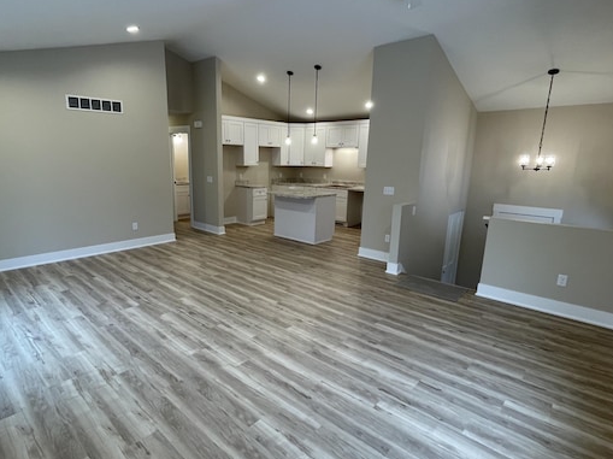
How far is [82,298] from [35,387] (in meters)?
1.61

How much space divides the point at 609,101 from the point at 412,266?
4436 millimetres

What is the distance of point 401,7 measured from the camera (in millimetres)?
4319

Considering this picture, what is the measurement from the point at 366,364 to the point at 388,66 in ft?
14.3

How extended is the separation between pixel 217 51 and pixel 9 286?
5.08 m

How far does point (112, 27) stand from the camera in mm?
4318

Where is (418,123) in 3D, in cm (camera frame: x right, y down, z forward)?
(159, -152, 509)

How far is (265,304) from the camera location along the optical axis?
3808mm

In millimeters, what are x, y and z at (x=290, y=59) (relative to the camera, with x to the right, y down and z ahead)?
(-303, -3072, 6280)

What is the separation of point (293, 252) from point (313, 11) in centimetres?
360

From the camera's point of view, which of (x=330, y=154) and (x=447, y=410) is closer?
(x=447, y=410)

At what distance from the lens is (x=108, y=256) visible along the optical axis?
533cm

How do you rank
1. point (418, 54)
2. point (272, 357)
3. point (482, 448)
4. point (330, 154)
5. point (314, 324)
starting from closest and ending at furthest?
point (482, 448)
point (272, 357)
point (314, 324)
point (418, 54)
point (330, 154)

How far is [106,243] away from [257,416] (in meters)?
4.61

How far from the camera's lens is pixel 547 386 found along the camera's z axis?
104 inches

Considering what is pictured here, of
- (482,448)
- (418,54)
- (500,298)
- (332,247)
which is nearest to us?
(482,448)

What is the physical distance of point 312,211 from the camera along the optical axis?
6.46 metres

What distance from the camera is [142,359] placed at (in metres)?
2.66

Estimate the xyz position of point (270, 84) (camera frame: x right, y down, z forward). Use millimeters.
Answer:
(-815, -3168, 7570)

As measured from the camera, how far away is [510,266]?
4111 millimetres

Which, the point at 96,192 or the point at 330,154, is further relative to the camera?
the point at 330,154

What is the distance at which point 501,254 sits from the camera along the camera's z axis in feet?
13.6

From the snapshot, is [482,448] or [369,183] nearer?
[482,448]
